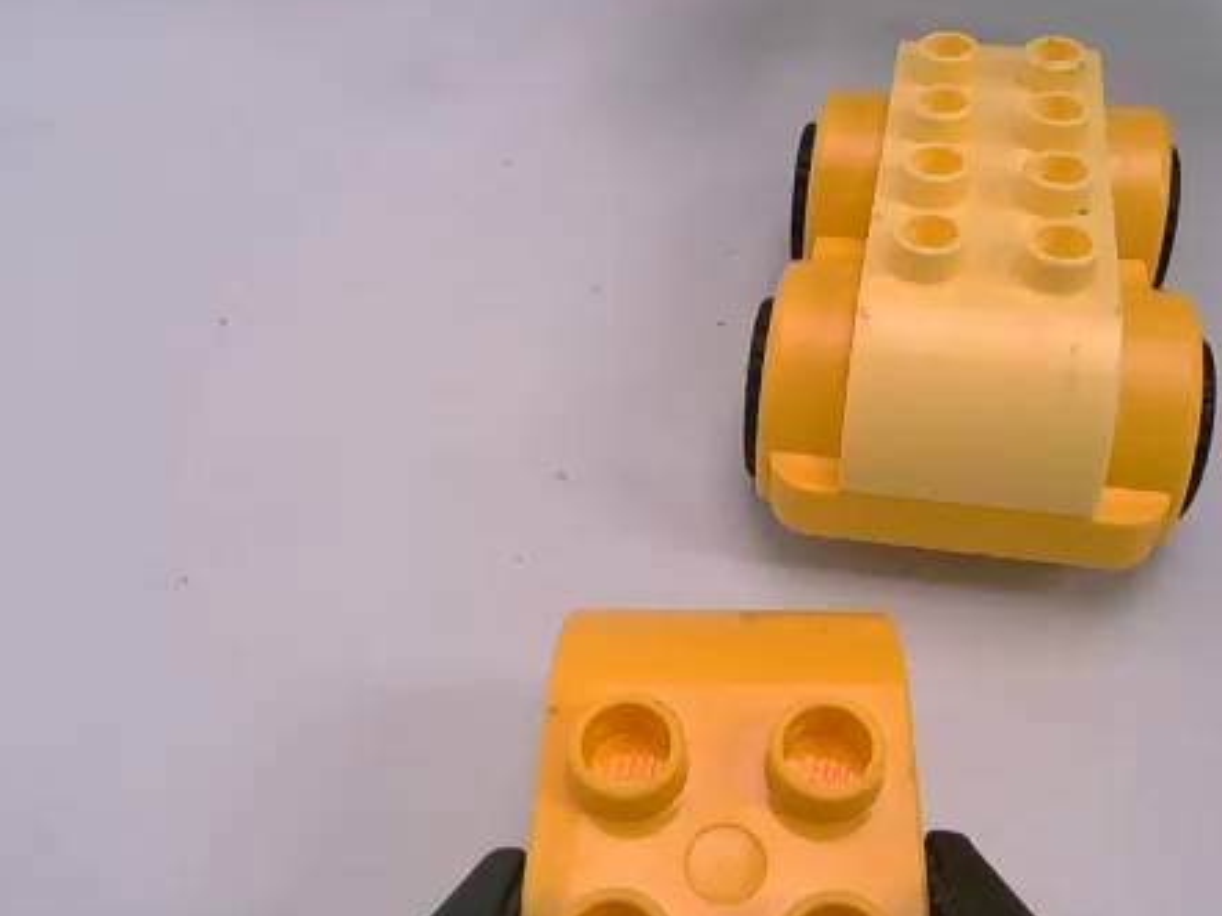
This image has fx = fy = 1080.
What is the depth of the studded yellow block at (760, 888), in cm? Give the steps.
Actual size ≈ 3.1 cm
Opposite edges: (525, 888), (925, 888)
Size in pixels = 925 - 525 = 400 px
Distance from the camera = focal length · actual size / size in pixels = 1080 · 3.1 / 400 = 8.4 cm
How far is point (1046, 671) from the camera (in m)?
0.14
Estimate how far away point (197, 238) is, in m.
0.21
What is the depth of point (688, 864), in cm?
8.4
